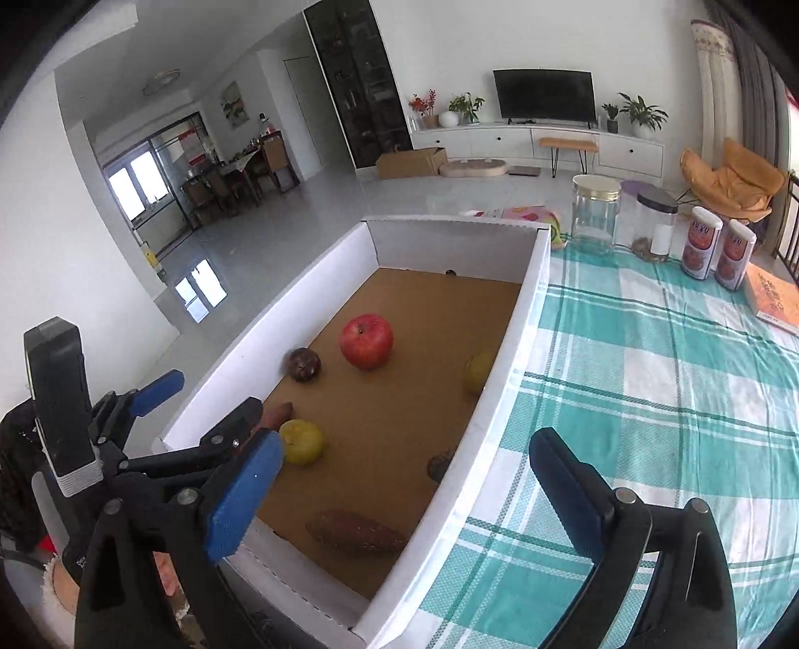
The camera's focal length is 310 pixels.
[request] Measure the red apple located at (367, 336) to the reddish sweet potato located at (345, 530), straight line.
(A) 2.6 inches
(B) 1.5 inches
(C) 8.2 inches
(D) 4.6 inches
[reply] C
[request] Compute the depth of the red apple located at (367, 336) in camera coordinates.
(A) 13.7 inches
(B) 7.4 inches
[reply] A
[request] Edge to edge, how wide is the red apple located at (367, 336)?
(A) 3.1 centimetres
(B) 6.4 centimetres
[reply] B
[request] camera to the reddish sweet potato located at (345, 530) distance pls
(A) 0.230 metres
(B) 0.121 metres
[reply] A
